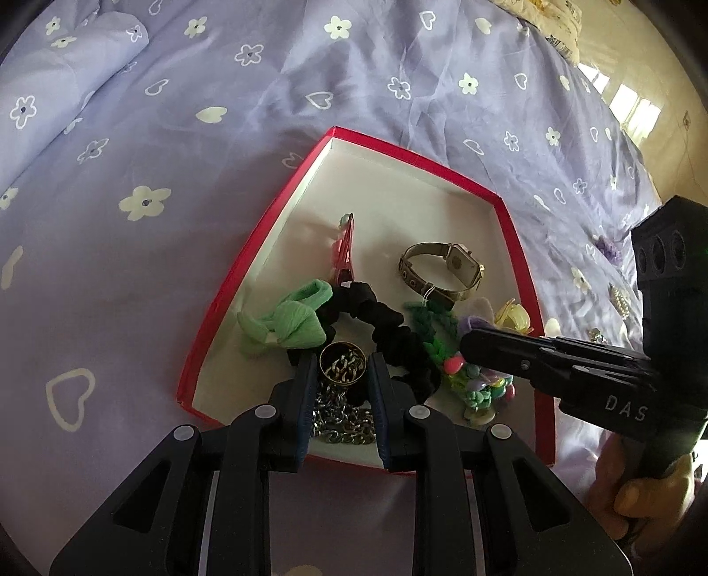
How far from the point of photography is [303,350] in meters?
0.127

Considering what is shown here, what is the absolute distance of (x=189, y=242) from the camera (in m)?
0.157

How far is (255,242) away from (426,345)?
11.5 cm

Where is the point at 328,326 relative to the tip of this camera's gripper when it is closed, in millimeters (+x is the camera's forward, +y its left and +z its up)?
(6, 6, 17)

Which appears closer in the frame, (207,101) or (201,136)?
(201,136)

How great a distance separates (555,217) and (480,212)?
0.201 metres

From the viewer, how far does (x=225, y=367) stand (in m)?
0.123

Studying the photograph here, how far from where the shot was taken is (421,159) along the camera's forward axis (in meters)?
0.265

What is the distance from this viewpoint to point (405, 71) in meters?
0.321

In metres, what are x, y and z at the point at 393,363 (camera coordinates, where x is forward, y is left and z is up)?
(0.145, -0.029, -0.039)

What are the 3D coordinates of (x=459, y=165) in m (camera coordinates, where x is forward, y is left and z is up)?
(0.322, -0.163, 0.173)

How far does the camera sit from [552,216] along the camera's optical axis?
33.1cm

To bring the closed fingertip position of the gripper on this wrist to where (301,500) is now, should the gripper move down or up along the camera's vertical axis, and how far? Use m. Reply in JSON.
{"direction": "down", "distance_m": 0.058}

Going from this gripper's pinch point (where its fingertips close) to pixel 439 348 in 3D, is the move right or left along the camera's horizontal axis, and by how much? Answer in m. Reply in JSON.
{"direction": "right", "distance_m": 0.058}

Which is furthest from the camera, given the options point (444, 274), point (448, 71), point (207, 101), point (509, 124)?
point (509, 124)

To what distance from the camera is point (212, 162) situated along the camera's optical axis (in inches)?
7.99

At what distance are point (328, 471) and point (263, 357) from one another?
65 millimetres

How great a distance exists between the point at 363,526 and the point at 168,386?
0.377ft

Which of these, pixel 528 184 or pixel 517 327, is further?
pixel 528 184

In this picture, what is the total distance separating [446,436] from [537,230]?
35.5cm

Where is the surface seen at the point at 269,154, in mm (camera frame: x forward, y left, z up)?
(228, 67, 129)

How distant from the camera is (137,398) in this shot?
0.098 m

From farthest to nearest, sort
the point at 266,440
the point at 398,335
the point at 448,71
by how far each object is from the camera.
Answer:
the point at 448,71 > the point at 398,335 > the point at 266,440

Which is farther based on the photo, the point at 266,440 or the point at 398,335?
the point at 398,335

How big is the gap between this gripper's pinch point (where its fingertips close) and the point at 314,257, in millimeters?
78

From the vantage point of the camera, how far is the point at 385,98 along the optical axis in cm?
32.8

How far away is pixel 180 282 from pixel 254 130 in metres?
0.197
